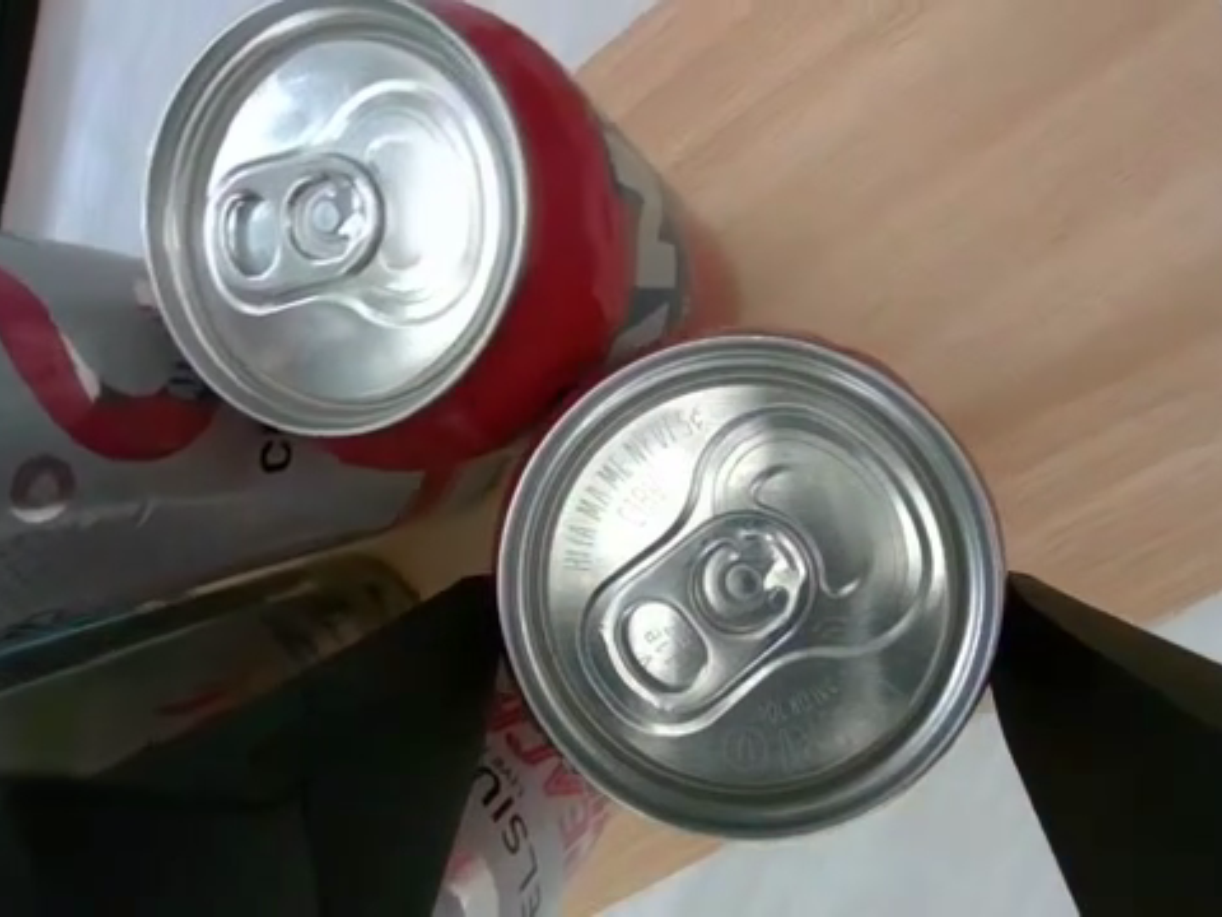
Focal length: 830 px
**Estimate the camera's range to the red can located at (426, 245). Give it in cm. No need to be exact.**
About 10 cm

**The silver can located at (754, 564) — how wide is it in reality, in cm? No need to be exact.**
About 5 cm

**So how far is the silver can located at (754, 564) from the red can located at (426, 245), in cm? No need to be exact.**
About 5 cm

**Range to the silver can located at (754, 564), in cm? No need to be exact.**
About 9 cm

